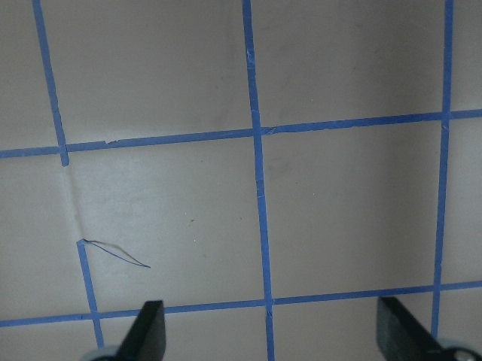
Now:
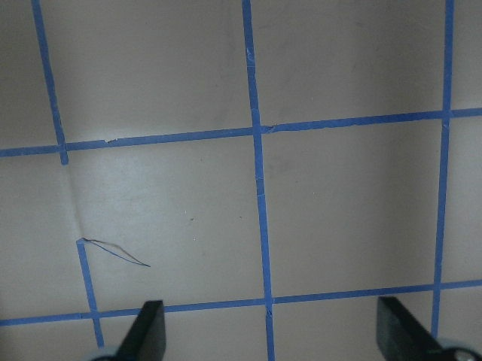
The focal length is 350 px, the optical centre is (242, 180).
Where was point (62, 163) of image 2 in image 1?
[63, 164]
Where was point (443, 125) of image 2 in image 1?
[443, 127]
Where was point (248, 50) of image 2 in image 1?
[249, 51]
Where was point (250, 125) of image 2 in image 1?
[250, 126]
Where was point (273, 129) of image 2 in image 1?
[273, 131]
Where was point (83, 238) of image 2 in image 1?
[83, 239]
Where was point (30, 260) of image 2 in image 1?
[30, 261]
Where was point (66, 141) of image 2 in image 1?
[67, 142]
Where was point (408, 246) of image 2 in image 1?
[408, 247]
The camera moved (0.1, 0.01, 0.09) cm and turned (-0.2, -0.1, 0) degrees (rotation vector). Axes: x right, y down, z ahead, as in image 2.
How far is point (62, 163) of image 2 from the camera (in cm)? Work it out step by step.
Same point in image 1: (63, 164)
Lens distortion: small
Corrected for the turn = (63, 164) rotated by (0.2, 0.1, 0) degrees = (64, 163)
Disparity in x = 64 - 62 = 2 px, too small to triangulate
Estimated depth ~ 44.7 cm
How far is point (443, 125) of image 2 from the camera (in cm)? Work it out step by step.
Same point in image 1: (443, 127)
Lens distortion: small
Corrected for the turn = (443, 127) rotated by (0.2, 0.1, 0) degrees = (444, 126)
Disparity in x = 444 - 443 = 1 px, too small to triangulate
Estimated depth ~ 44.4 cm
